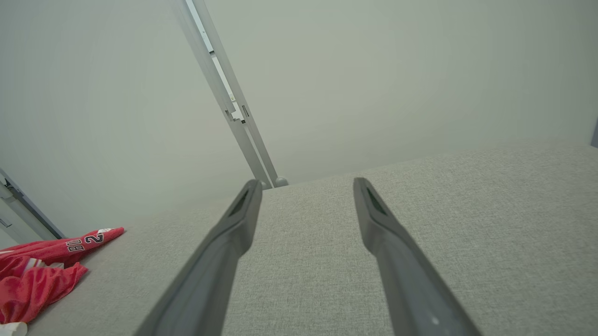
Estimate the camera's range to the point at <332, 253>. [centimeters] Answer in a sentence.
Measured from the camera, the point at <332, 253> is 27.2 centimeters away.
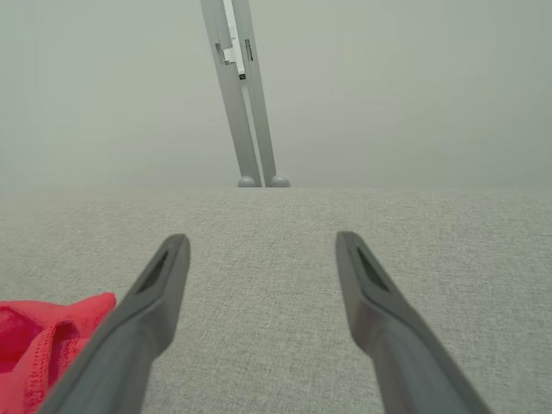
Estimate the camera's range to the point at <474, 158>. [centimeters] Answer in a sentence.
Measured from the camera, the point at <474, 158> is 64.8 centimeters away.
